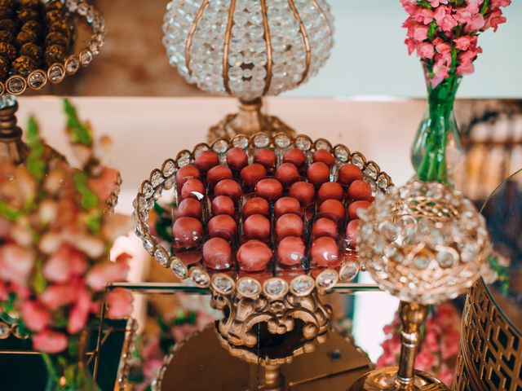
Operator: The red chocolate truffle @ (254, 256): how wide in millimeters? Just the number.
Robot: 28
Operator: Any idea how far the clear glass vase @ (438, 133) is from the red chocolate truffle @ (254, 256) in millimeters? Just the number.
Robot: 337
Operator: Find which of the clear glass vase @ (438, 133) and the red chocolate truffle @ (254, 256) lies farther from the camera.
Robot: clear glass vase
